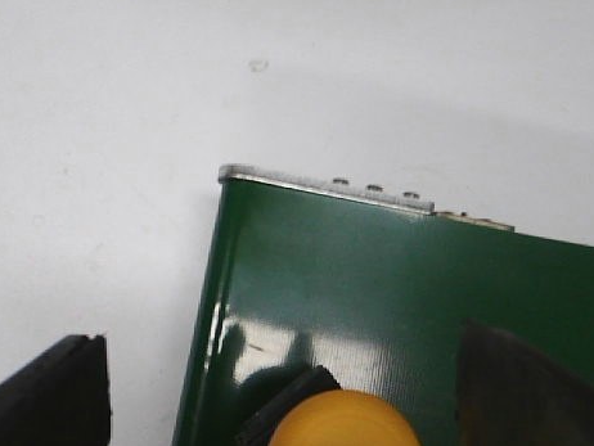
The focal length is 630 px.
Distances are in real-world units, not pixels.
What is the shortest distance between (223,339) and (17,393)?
13.7 centimetres

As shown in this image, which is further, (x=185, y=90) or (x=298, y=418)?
(x=185, y=90)

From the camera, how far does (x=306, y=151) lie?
12.00 inches

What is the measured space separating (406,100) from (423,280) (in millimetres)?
117

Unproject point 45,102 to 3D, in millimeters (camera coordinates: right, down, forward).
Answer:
(-118, -57, 295)

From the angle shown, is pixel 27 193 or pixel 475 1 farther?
pixel 475 1

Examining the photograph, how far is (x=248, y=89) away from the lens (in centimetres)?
30.8

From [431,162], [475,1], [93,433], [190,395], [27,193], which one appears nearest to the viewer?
[93,433]

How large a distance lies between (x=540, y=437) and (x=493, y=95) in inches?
10.33

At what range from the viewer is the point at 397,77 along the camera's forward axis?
0.319 m

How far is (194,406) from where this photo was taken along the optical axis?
21.7 cm

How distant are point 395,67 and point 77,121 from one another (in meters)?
0.157

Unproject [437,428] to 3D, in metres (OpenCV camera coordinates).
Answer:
(0.050, 0.073, 0.226)

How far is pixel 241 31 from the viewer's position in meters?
0.313

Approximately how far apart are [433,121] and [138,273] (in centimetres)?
16.1

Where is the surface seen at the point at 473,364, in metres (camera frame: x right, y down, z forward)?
(0.031, 0.025, 0.110)

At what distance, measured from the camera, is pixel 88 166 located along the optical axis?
29.2 centimetres

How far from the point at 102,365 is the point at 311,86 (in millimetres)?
228

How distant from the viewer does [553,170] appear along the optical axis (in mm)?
318

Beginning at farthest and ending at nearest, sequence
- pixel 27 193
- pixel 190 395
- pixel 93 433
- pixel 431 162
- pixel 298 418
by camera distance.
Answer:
pixel 431 162, pixel 27 193, pixel 190 395, pixel 298 418, pixel 93 433

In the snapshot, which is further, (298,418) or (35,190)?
(35,190)

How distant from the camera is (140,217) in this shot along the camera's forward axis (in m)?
0.290

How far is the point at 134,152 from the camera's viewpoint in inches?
11.64
